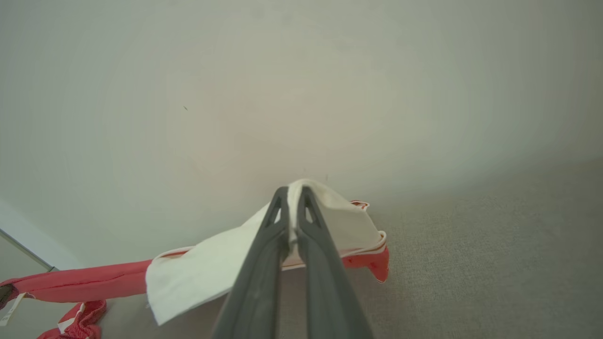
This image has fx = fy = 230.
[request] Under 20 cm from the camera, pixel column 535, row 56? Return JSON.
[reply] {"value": false}
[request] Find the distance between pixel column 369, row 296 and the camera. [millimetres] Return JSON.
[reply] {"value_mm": 208}
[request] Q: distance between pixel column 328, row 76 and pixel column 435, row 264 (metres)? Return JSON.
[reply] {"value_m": 0.275}
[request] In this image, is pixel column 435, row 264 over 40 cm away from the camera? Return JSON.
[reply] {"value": false}
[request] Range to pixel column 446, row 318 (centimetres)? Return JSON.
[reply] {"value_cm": 17.1}
